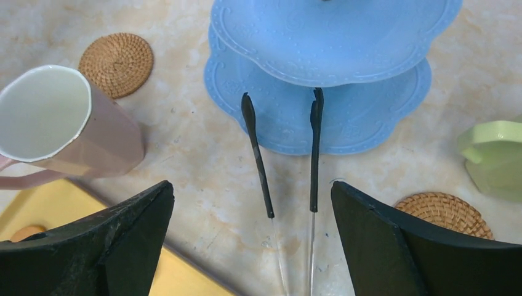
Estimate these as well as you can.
> Swinging the camera to the right, is the cup lost from view later or earlier than the middle of the current shot?
earlier
> Where, right or left, would the cup be in a top-bottom flipped copy of the picture?
left
